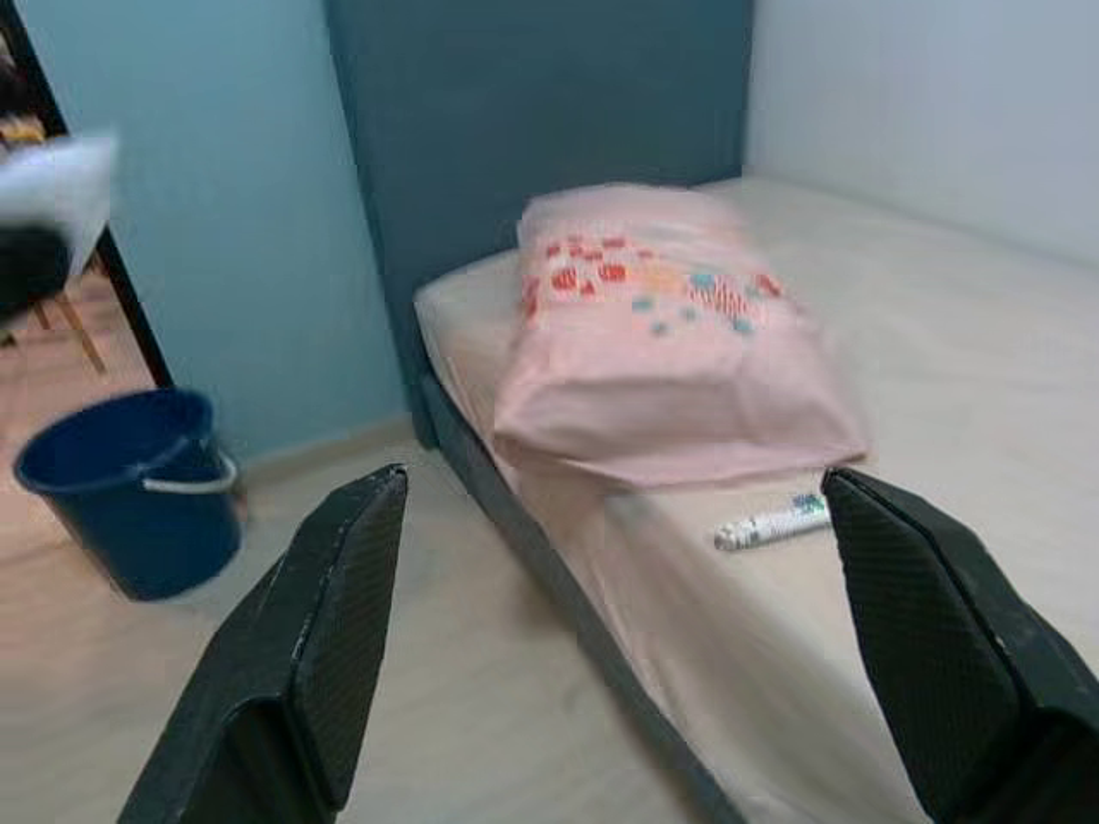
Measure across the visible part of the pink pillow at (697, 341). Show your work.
Real size ≈ 32.9 cm
Edges: (523, 324), (827, 355)
Size in pixels = sqrt((827 - 523)^2 + (355 - 324)^2) = 306 px
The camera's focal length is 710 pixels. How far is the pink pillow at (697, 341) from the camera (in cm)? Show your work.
Distance from the camera = focal length * real size / size in pixels = 710 * 32.9 / 306 = 76.3 cm
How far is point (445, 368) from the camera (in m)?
1.18
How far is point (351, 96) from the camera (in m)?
1.14
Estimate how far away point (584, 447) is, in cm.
72.3
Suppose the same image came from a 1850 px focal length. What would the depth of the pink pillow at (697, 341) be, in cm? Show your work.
Distance from the camera = focal length * real size / size in pixels = 1850 * 32.9 / 306 = 198.9 cm
